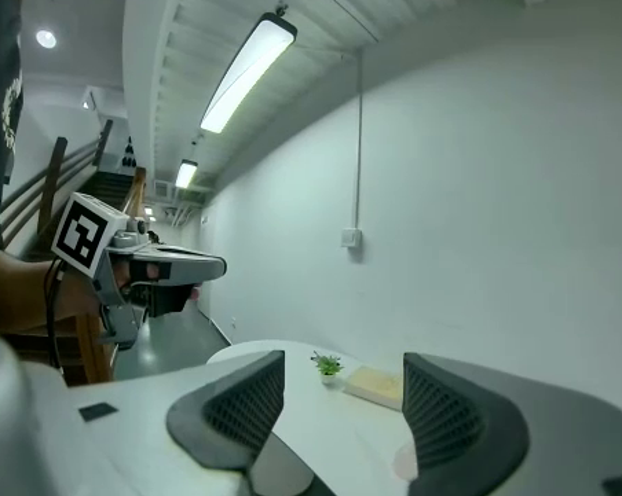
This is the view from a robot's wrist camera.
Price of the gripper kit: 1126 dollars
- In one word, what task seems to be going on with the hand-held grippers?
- Manipulation
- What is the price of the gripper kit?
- The gripper kit costs 1126 dollars.
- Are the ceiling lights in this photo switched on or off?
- The ceiling lights are switched on and glowing bright white.
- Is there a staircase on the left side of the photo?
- Yes, there is a staircase with a railing on the left side.
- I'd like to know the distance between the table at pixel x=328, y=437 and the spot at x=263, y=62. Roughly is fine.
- 62 inches
